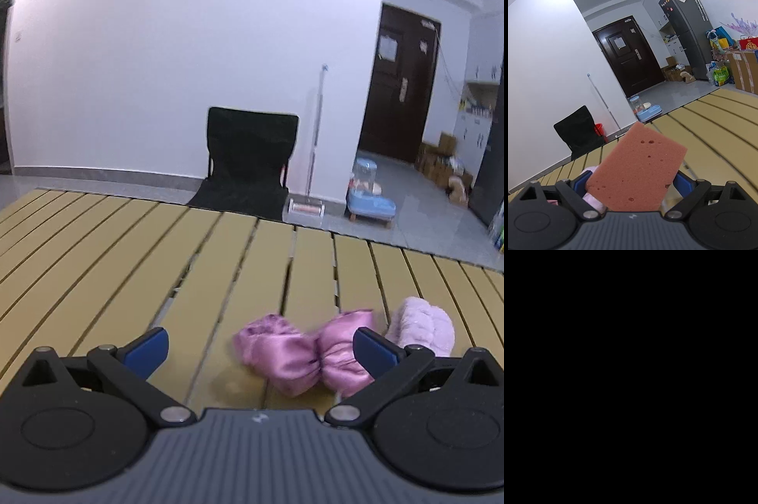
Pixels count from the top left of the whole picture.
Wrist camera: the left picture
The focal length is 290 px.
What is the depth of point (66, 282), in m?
0.29
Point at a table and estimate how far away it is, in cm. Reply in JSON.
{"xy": [108, 252], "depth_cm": 34.7}
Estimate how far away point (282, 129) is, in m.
1.04
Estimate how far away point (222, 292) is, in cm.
31.2
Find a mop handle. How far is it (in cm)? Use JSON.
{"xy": [316, 132], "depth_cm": 144.7}
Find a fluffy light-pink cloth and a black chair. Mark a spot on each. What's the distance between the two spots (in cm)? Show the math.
Fluffy light-pink cloth: pixel (426, 324), depth ~ 22.6 cm
Black chair: pixel (248, 163), depth ~ 112.5 cm
Gap in the image plane ~ 49.0 cm
Depth gap = 112.5 - 22.6 = 89.9 cm
Distance = sqrt(gap in the image plane**2 + depth gap**2) = sqrt(49.0**2 + 89.9**2) = 102.4 cm
